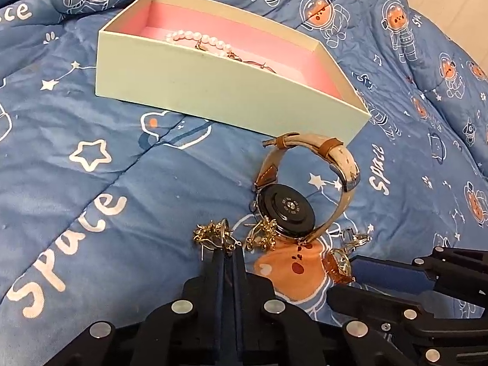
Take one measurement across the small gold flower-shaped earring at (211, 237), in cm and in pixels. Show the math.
Real span ~ 1.9 cm
Opposite edges: (193, 240), (231, 234)
Span in the image = sqrt((231 - 193)**2 + (240 - 234)**2) = 38 px
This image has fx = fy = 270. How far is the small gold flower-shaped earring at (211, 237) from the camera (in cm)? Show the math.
Distance = focal length * real span / span in the image = 270 * 1.9 / 38 = 13.5 cm
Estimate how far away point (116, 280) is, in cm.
9.6
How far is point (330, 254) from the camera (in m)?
0.15
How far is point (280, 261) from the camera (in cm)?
13.2
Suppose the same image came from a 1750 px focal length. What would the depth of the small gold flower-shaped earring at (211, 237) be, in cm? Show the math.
Distance = focal length * real span / span in the image = 1750 * 1.9 / 38 = 87.5 cm
